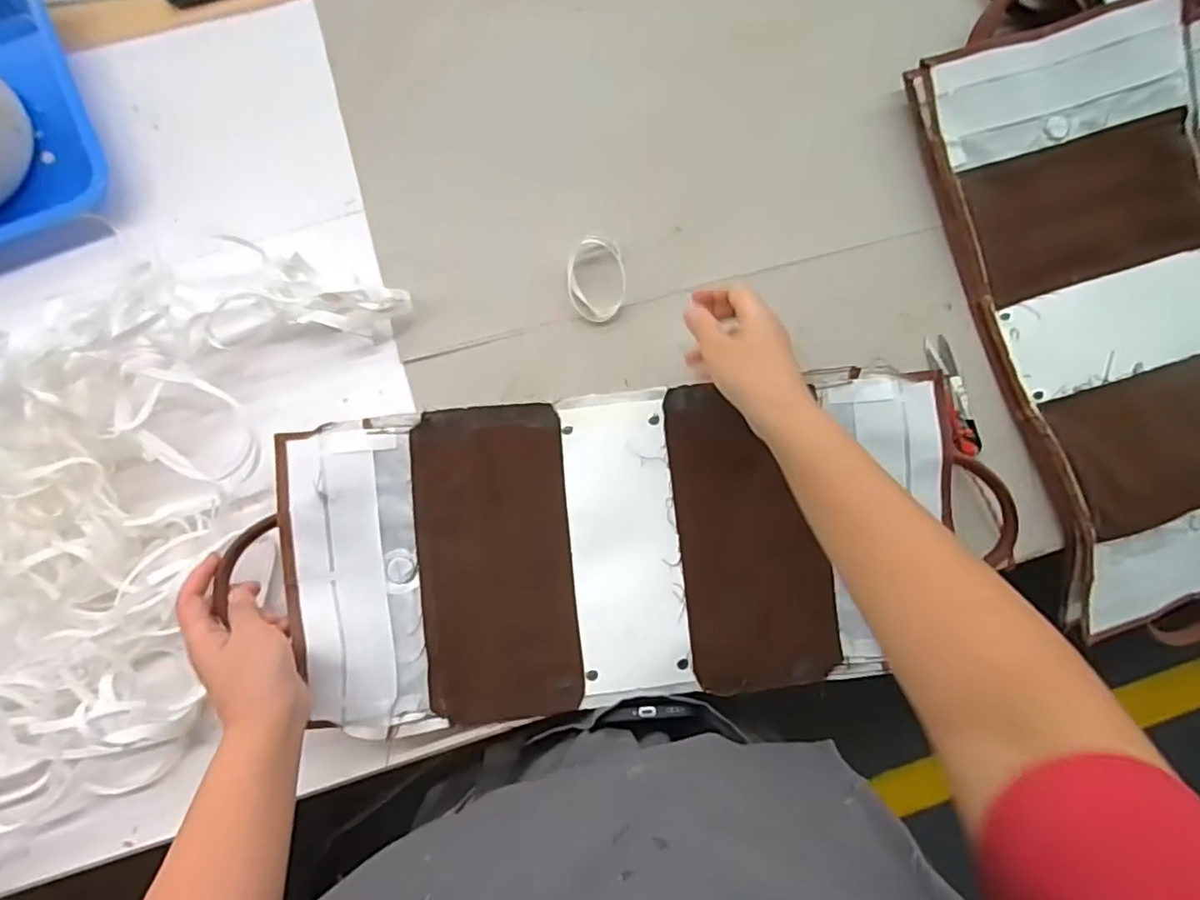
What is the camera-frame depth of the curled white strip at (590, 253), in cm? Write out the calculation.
Opposite edges: (596, 236), (596, 325)
Real span parallel to the image plane ≈ 7.6 cm
Span in pixels = 325 − 236 = 89 px
Focal length ≈ 610 px
Depth = focal length × real span ÷ span in pixels = 610 × 7.6 ÷ 89 = 52.1 cm
